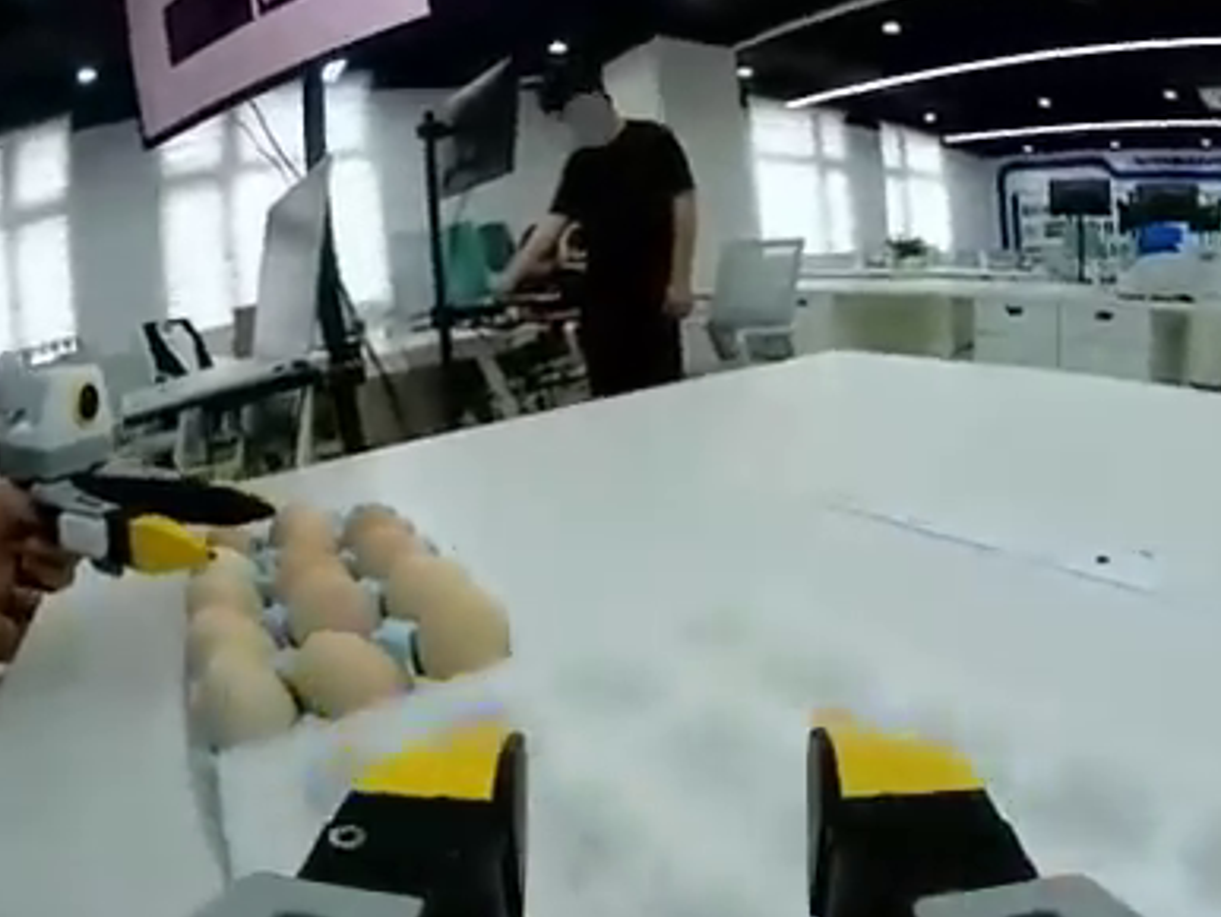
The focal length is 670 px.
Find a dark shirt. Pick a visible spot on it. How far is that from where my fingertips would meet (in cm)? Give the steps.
Where the fingertips would meet: pixel (720, 693), depth ≈ 12.8 cm
Dark shirt: pixel (624, 184), depth ≈ 213.3 cm
Ahead = object depth − fingertip depth = 213.3 − 12.8 = 200.5 cm
Right of the fingertips ≈ -14.4 cm
Down from the fingertips ≈ -84.3 cm
Straight-line distance = √(ahead² + right² + down²) = √(200.5² + (-14.4)² + (-84.3)²) = 218.0 cm
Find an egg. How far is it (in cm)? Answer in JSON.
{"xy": [343, 675], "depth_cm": 21.9}
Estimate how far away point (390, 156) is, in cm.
408.6
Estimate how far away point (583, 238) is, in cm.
225.4
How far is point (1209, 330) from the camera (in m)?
1.985
